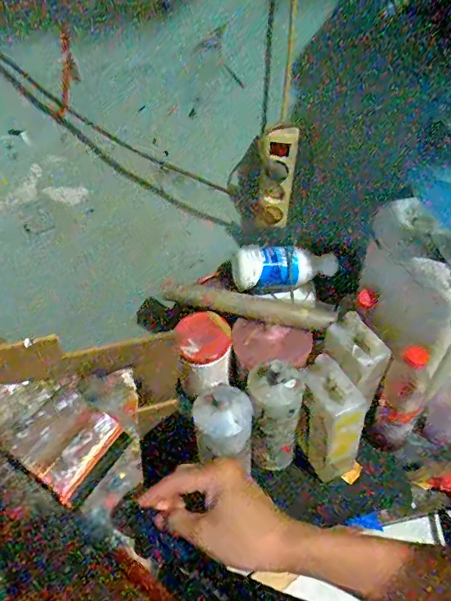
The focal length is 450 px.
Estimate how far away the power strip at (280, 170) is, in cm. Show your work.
Edge pixels: (280, 125), (269, 225)
Actual size ≈ 17.0 cm
Size in pixels = √((280 - 269)² + (225 - 125)²) = 101 px
Depth = focal length · actual size / size in pixels = 450 · 17.0 / 101 = 75.7 cm
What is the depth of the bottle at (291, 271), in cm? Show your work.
Edge pixels: (231, 266), (338, 270)
Actual size ≈ 19.9 cm
Size in pixels = √((338 - 231)² + (270 - 266)²) = 107 px
Depth = focal length · actual size / size in pixels = 450 · 19.9 / 107 = 83.7 cm
